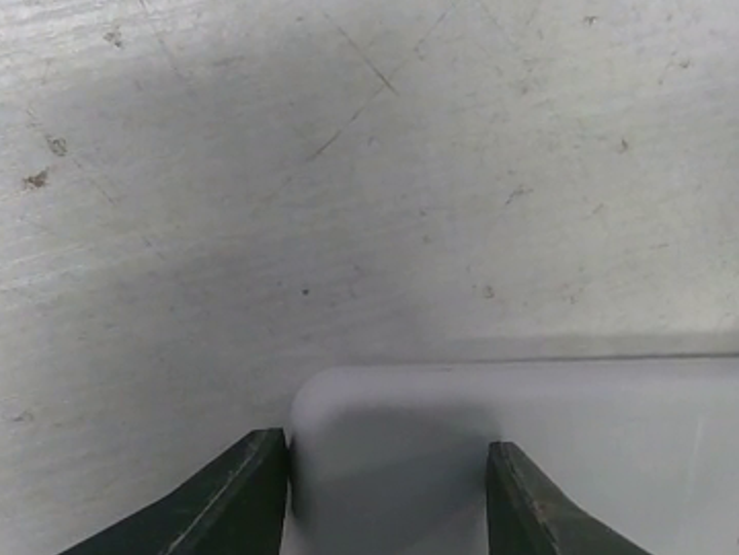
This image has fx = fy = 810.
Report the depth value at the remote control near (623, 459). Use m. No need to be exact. approximately 0.16 m
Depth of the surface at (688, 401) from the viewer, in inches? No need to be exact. approximately 6 in
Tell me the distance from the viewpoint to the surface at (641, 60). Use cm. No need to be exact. approximately 16 cm
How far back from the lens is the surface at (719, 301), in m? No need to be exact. approximately 0.18 m
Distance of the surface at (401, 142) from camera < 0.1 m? no
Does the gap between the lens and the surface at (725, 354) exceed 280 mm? no
